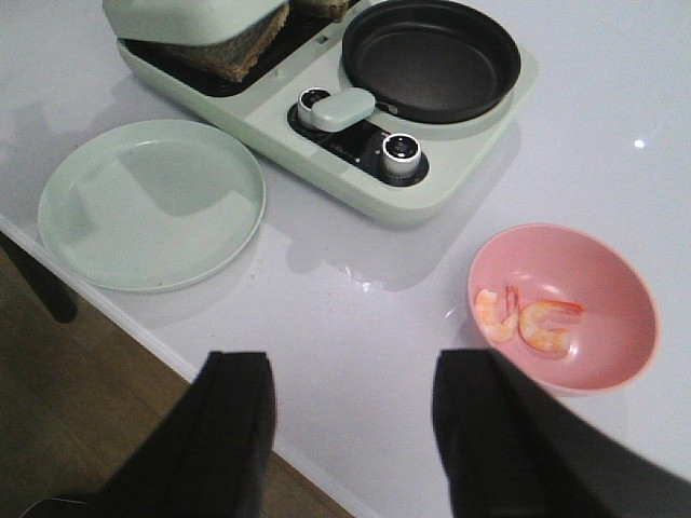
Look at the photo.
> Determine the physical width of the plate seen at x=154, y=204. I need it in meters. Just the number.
0.18
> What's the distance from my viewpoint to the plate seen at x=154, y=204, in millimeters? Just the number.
467
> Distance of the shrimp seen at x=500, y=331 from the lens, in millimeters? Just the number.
406
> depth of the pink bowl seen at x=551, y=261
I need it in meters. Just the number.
0.42
